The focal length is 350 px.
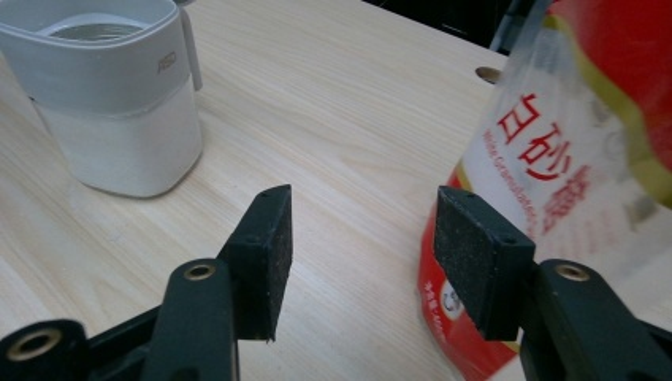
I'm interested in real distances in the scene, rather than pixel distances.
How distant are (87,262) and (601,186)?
0.239 metres

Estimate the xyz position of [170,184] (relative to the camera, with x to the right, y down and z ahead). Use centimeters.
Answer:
(-10.9, -0.3, 22.8)

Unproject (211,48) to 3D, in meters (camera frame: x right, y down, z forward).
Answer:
(-0.137, -0.156, 0.379)

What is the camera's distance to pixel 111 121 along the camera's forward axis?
18.1 centimetres

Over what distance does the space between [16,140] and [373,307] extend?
27.4 cm

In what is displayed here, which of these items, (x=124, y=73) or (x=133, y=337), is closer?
(x=133, y=337)

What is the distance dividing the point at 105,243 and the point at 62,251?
21 mm

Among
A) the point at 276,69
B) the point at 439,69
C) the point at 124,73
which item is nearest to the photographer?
the point at 124,73

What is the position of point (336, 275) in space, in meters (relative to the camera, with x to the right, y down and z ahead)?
(0.001, 0.051, 0.207)

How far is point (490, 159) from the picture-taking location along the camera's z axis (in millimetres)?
165

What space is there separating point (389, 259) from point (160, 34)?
18.1 cm

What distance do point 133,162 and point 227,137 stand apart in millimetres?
87

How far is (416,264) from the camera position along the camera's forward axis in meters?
0.221

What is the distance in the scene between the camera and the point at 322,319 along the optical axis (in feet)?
0.613

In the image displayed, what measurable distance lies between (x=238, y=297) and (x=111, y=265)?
0.158 m

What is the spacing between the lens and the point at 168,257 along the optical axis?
199 mm

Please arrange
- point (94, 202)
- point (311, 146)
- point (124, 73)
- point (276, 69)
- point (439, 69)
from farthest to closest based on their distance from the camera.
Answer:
point (439, 69) → point (276, 69) → point (311, 146) → point (94, 202) → point (124, 73)

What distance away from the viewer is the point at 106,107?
0.173 meters

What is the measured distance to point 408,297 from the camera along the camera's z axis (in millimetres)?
203

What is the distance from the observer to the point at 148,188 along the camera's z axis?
218mm

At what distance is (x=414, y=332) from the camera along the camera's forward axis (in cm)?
18.9

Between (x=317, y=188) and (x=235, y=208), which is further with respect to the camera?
(x=317, y=188)

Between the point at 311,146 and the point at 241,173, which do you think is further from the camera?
the point at 311,146
